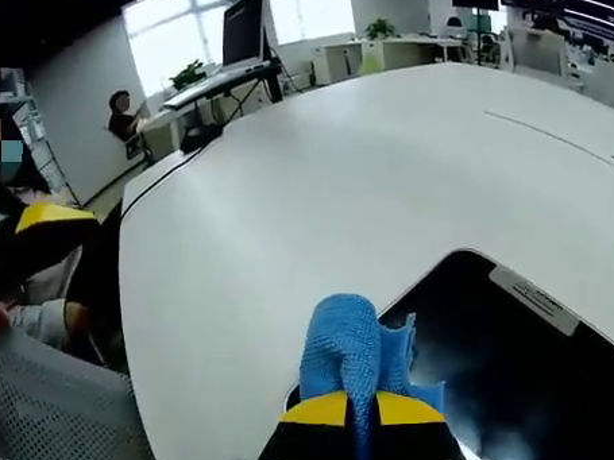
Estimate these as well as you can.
[request] From where the camera sits, does the white table located at [370, 167] lie nearer than the white label located at [533, 300]? True or false?
[reply] False.
[request] From where the camera sits, does the blue cleaning cloth located at [350, 344] lie nearer than the surface at [128, 409]? True or false?
[reply] True.
[request] From where the camera sits, does the surface at [315, 24] lie nearer than the surface at [359, 413]? True or false?
[reply] False.
[request] From where the camera sits, does the surface at [389, 398] lie nearer than the surface at [374, 193]? True or false?
[reply] True.
[request] From where the camera sits, does the surface at [176, 432] lie nearer than the surface at [319, 185]? True or false?
[reply] True.
[request] Calculate the distance from the white label located at [533, 300] to the blue cleaning cloth located at [350, 344]. Answer in inches.
[reply] 4.5 inches.
